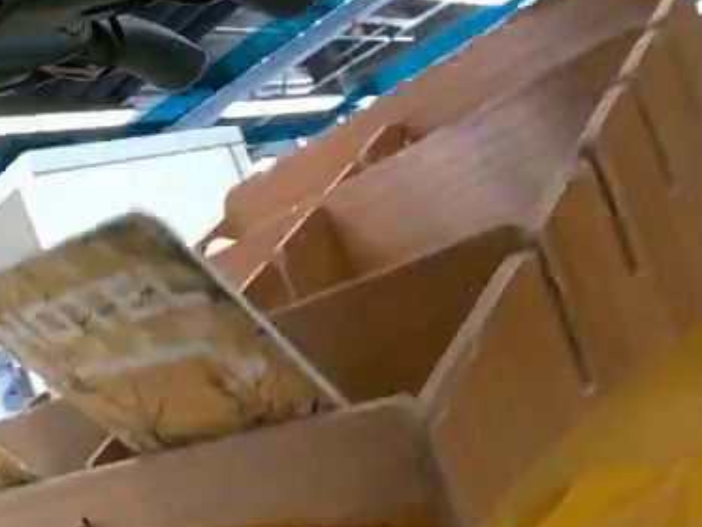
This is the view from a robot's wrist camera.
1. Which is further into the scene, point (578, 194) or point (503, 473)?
Point (578, 194).
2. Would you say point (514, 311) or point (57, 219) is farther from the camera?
Point (57, 219).
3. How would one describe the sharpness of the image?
The image is rather soft and blurry, with little fine detail.
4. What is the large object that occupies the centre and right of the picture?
A wooden organiser with compartments
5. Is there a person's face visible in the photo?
No, there is no person's face visible in the photo.
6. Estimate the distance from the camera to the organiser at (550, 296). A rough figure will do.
11 cm.
